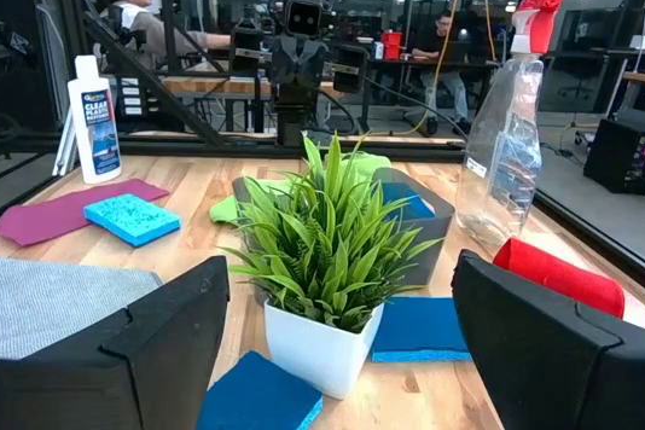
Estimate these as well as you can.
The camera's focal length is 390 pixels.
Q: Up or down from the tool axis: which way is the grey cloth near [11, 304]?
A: down
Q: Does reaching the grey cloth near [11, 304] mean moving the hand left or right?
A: left
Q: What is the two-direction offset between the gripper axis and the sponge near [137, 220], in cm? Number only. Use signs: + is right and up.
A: (-21.4, -11.5)
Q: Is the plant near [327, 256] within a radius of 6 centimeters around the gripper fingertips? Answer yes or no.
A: no
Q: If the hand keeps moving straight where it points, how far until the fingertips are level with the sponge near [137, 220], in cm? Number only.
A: 32.7
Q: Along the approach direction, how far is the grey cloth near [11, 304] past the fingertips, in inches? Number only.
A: 7.2
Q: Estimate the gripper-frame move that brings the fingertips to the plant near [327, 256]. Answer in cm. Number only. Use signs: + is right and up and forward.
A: (-0.2, -4.4, 9.8)
